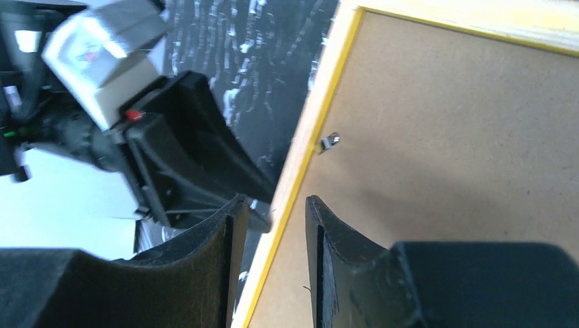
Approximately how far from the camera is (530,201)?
12.1cm

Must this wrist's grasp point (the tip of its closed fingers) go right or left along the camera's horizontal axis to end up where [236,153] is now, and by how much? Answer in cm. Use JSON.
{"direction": "left", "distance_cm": 3.4}

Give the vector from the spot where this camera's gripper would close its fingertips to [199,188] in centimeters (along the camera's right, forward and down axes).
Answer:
(-5.4, 5.3, -0.3)

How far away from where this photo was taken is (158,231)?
56.1 centimetres

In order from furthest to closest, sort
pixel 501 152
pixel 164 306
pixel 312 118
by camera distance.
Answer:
pixel 312 118 → pixel 501 152 → pixel 164 306

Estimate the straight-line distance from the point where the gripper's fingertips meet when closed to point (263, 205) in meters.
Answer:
0.113

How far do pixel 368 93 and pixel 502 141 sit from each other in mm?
75

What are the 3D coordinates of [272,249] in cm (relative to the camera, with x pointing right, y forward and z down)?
(-1.4, 24.4, 6.7)

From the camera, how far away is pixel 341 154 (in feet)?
0.640

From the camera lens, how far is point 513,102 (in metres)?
0.125

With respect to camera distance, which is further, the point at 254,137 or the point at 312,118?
the point at 254,137

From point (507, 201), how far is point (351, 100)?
0.098 m

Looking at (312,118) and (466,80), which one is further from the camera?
(312,118)

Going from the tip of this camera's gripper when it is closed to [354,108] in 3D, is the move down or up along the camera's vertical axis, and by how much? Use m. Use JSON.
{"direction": "up", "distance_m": 0.054}

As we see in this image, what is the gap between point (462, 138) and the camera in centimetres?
14.0

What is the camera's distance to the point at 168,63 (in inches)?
18.93

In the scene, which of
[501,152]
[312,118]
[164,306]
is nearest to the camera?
[164,306]

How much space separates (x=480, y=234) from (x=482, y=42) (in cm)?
8.8

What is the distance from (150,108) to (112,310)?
6.68 inches

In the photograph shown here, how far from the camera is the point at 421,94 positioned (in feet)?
0.507

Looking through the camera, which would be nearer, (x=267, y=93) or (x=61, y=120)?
(x=61, y=120)

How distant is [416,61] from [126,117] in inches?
6.83

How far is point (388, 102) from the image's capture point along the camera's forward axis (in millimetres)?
168

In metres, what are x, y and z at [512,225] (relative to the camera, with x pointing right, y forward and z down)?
(0.096, 0.126, 0.025)

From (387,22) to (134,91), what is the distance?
16.0 cm

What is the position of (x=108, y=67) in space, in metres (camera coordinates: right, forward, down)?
(-0.100, 0.161, -0.055)

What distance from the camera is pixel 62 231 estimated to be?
59.0 centimetres
